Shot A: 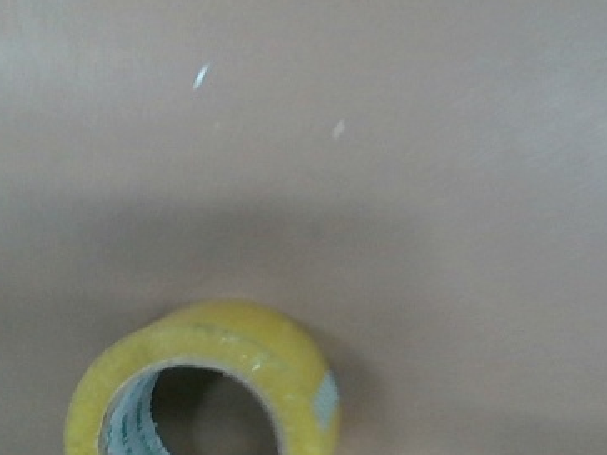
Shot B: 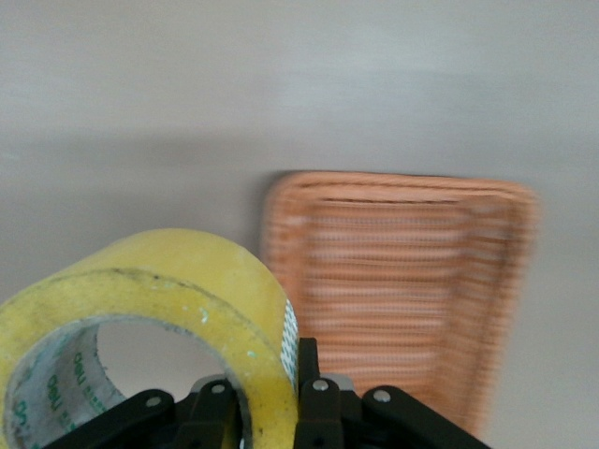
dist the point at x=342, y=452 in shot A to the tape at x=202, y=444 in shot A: 6.6 cm
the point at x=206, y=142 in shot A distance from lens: 28.7 cm
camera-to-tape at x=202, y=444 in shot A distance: 29.7 cm
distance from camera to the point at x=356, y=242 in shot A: 28.0 cm
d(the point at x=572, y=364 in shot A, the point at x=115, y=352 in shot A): 18.8 cm
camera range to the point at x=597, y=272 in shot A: 26.3 cm
